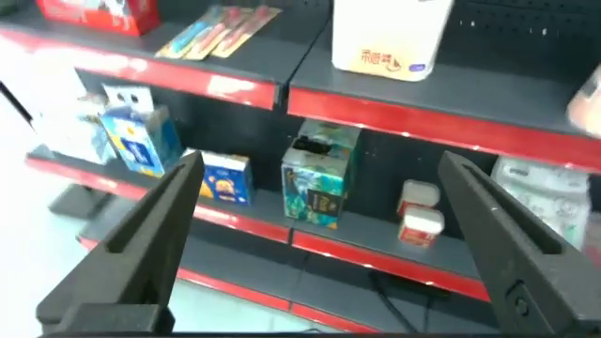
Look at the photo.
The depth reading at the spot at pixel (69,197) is 1.294 metres.
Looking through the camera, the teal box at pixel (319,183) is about 0.642 metres away.
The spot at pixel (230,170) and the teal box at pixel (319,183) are 0.204 metres apart.
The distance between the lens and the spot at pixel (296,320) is 1.028 metres.
